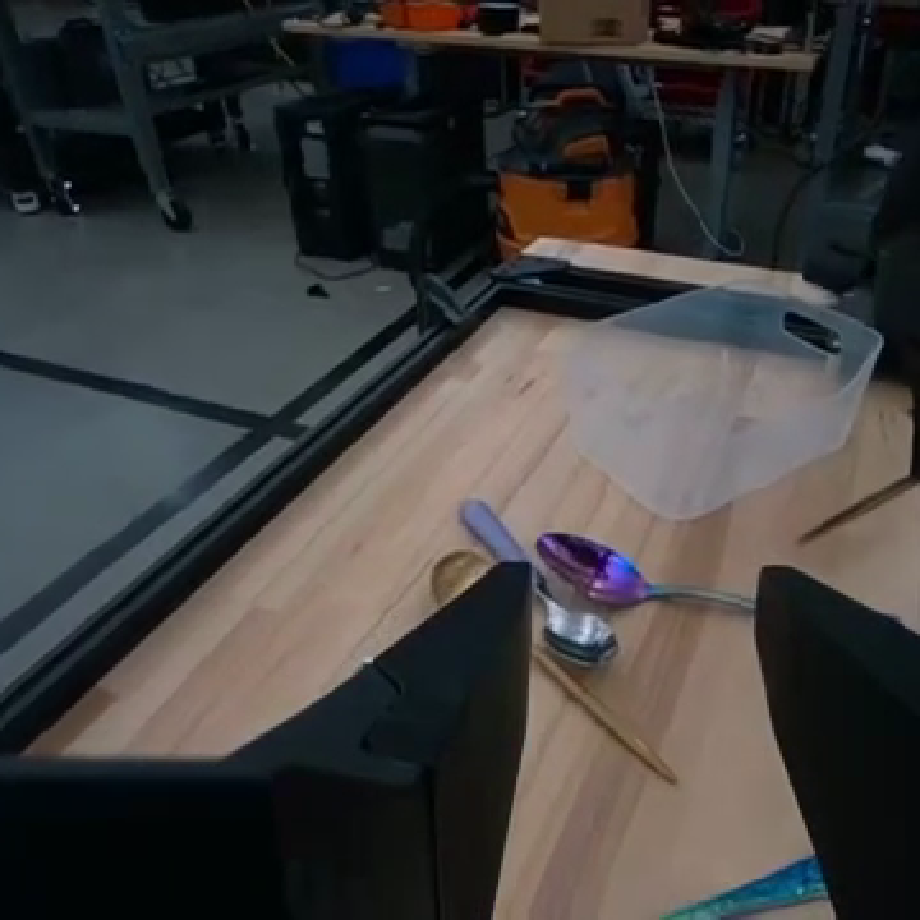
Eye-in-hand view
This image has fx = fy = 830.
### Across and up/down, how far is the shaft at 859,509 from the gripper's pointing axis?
right: 16.1 centimeters, down: 14.5 centimeters

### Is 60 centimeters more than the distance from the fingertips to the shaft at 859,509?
yep

